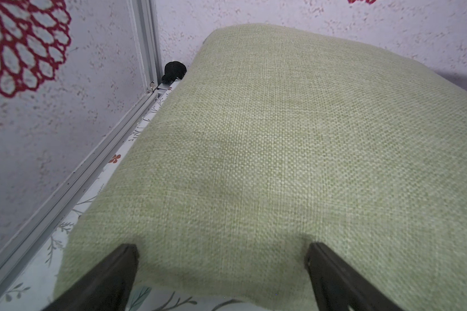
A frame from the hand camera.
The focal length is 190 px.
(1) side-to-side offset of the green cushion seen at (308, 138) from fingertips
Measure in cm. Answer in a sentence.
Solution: Seen from the wrist camera, the green cushion seen at (308, 138) is offset from the fingertips by 5.0cm right.
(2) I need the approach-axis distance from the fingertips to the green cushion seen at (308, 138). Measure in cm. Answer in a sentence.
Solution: The gripper's remaining advance to be level with the green cushion seen at (308, 138) is 4.4cm.
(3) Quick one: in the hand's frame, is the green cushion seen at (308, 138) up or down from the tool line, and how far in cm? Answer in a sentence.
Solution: Measured in the wrist cam image, the green cushion seen at (308, 138)'s vertical distance from the end effector's aim line is 3.9cm up.
